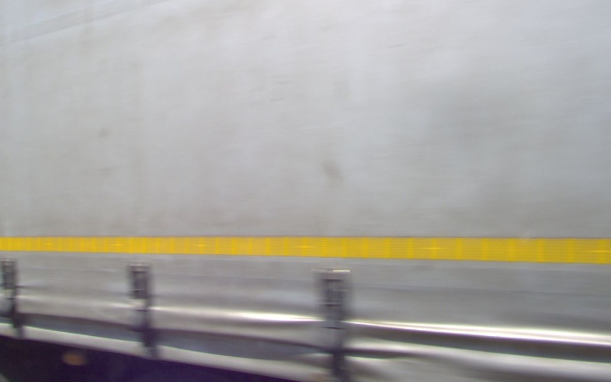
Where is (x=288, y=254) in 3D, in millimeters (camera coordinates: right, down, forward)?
(-46, 152, 1408)

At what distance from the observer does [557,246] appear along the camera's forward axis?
138 cm

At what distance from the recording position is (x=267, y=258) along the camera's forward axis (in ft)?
4.92

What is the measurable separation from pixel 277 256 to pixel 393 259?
0.96ft

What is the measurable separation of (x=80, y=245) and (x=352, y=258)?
89cm

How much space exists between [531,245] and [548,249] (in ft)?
0.16

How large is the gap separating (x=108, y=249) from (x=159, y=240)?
195mm

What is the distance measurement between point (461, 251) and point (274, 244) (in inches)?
18.0

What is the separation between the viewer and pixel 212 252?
5.24 ft

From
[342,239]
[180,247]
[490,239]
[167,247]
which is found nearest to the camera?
[490,239]

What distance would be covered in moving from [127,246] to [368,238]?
782 millimetres

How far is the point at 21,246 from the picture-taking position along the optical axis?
6.31 feet

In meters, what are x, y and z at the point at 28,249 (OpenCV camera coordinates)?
(-0.98, 0.20, 1.90)

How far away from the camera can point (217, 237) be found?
5.25ft

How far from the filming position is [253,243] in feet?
5.32

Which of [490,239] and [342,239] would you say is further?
[342,239]

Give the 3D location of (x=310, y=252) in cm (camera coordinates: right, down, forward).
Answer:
(1, 16, 150)

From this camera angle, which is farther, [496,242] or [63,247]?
[63,247]

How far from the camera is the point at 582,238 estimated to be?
53.2 inches

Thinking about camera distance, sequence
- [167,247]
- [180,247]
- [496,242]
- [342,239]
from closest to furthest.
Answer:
[496,242], [342,239], [167,247], [180,247]

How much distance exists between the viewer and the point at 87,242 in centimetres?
176

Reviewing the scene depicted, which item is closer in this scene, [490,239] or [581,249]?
[490,239]

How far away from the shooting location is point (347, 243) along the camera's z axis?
58.5 inches
